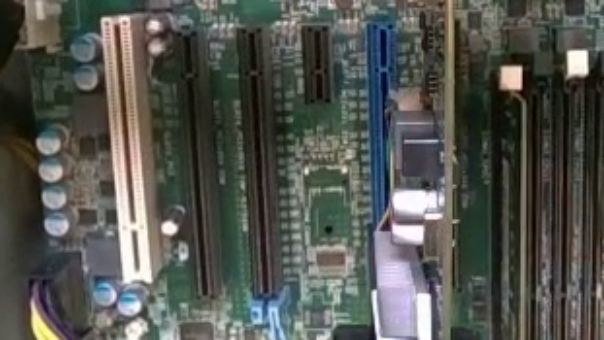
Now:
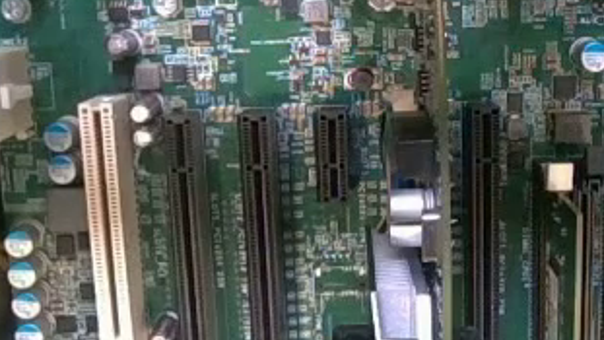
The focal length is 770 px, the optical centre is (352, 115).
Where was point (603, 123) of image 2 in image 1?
[550, 38]
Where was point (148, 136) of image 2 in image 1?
[161, 47]
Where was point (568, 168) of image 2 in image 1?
[517, 70]
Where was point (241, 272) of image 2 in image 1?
[240, 171]
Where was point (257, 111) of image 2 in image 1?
[253, 26]
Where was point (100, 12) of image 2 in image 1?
out of view
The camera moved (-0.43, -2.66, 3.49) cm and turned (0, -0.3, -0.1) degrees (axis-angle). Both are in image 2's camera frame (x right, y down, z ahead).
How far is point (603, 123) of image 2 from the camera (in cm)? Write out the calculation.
In image 1: (550, 38)
Lens distortion: small
With the camera's turn undone = (550, 38) rotated by (0, 0.3, 0.1) degrees = (554, 38)
Disparity in y = 38 - 123 = -85 px
Pixels from centre = 38 - 115 = -77 px
Depth = (focal length · move down - pixels from centre · move ahead) / disparity = (770 · (-2.66) - (-77) · 3.49) / (-85) = (-2048.2 - (-268.73)) / (-85) = -1779.47 / (-85) = 20.9 cm
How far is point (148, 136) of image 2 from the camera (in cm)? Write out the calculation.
In image 1: (161, 47)
Lens distortion: small
With the camera's turn undone = (161, 47) rotated by (0, 0.3, 0.1) degrees = (165, 47)
Disparity in y = 47 - 136 = -89 px
Pixels from centre = 47 - 115 = -68 px
Depth = (focal length · move down - pixels from centre · move ahead) / disparity = (770 · (-2.66) - (-68) · 3.49) / (-89) = (-2048.2 - (-237.32)) / (-89) = -1810.88 / (-89) = 20.3 cm
